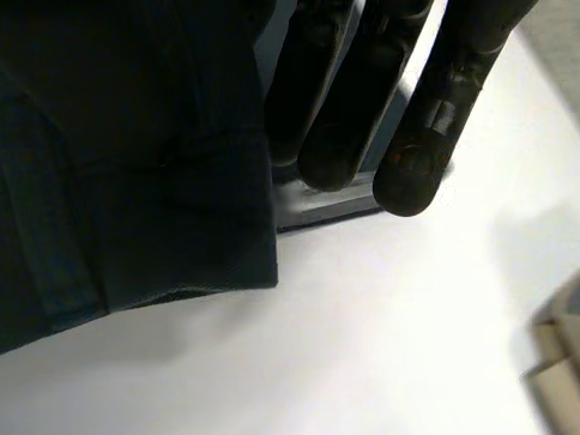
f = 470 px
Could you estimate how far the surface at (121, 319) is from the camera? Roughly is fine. 173 millimetres
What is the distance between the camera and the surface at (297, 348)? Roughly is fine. 216 millimetres
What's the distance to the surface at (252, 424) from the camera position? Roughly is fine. 188 millimetres
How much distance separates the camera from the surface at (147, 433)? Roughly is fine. 163 millimetres
